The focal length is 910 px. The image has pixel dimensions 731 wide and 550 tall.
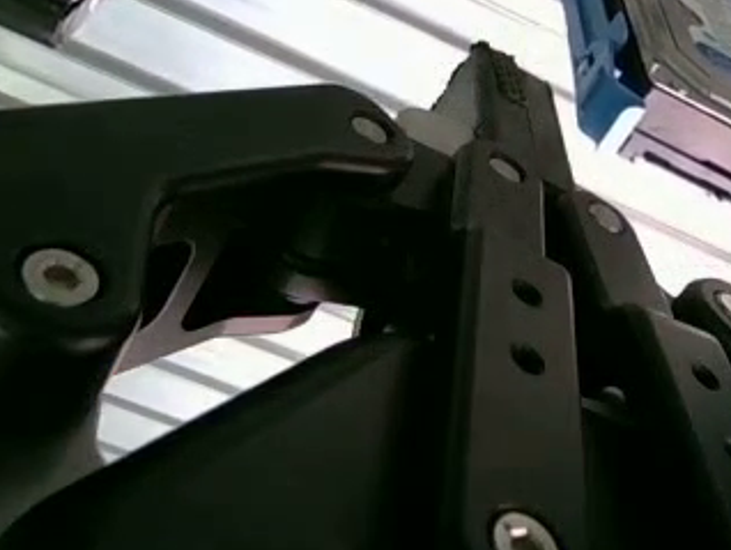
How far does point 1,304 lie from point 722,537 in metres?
0.062

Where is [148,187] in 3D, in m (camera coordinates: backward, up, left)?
(-0.091, 0.009, 0.021)

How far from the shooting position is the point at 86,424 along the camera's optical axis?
0.084 meters

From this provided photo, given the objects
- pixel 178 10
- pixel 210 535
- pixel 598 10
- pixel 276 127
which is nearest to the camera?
pixel 210 535

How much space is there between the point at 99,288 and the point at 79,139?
21 millimetres

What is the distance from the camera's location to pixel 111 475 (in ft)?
0.230

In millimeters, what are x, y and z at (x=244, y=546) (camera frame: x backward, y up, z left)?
(-68, -19, 8)

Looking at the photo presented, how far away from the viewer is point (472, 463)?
73 millimetres

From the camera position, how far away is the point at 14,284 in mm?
76

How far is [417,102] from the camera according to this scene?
387 millimetres

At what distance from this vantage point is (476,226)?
10.7cm

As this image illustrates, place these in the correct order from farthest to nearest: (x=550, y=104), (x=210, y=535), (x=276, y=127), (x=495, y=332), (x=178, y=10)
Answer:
(x=178, y=10) → (x=550, y=104) → (x=276, y=127) → (x=495, y=332) → (x=210, y=535)

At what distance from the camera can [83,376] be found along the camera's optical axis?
0.079 metres

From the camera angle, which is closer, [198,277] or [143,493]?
[143,493]

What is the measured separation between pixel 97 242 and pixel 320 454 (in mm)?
27

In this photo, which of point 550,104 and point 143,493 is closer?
point 143,493

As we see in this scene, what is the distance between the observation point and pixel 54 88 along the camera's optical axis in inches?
15.83

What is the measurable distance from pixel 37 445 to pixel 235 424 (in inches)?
0.67

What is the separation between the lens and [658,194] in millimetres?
404

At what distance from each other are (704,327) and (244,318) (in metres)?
0.060

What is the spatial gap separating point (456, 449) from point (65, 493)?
1.15 inches

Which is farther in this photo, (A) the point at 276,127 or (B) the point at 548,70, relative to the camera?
(B) the point at 548,70

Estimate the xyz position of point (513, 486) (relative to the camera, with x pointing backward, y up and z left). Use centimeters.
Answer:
(-7.3, -1.6, -1.2)
